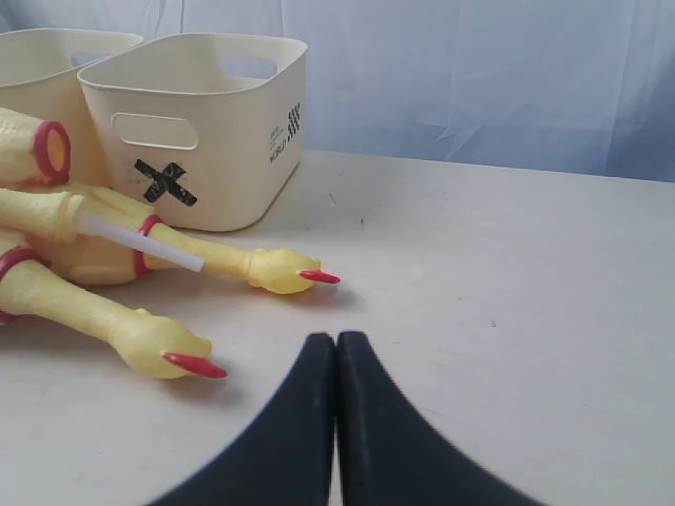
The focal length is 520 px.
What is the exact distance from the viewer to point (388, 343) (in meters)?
0.382

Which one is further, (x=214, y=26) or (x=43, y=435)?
(x=214, y=26)

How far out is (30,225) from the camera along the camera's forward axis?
1.187ft

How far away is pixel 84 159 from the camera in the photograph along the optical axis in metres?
0.526

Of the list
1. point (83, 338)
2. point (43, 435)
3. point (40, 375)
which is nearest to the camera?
point (43, 435)

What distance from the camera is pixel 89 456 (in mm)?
302

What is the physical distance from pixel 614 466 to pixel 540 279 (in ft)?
0.585

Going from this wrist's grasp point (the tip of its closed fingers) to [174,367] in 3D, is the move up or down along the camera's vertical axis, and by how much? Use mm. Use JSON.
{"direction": "down", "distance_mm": 51}

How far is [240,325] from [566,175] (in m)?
0.447

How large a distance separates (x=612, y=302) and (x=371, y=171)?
307 mm

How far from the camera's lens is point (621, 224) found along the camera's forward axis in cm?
53.7

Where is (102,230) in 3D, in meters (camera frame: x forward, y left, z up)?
(0.383, 0.170, 0.001)

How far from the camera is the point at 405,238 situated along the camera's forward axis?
50.5cm

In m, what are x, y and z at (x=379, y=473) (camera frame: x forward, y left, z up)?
(0.065, -0.005, -0.030)

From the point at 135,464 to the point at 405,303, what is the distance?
0.223 meters

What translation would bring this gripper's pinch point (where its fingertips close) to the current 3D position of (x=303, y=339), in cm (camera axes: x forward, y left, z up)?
(26.3, 2.4, -4.8)

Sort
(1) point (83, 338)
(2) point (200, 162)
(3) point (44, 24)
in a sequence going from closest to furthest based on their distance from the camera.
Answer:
(1) point (83, 338) < (2) point (200, 162) < (3) point (44, 24)

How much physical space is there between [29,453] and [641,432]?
0.364 metres

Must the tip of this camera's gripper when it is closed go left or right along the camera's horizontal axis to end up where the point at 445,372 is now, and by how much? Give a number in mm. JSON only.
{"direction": "right", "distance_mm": 76}

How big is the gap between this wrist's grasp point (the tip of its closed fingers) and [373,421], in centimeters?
4.2

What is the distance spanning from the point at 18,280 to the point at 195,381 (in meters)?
0.133

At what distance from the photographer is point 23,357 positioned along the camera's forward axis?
14.47 inches

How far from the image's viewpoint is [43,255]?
38.1cm

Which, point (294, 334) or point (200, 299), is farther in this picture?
point (200, 299)

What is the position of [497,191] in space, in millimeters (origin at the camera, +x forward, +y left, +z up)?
(596, -184, 46)

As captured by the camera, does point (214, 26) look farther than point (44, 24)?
No

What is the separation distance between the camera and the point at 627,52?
664 millimetres
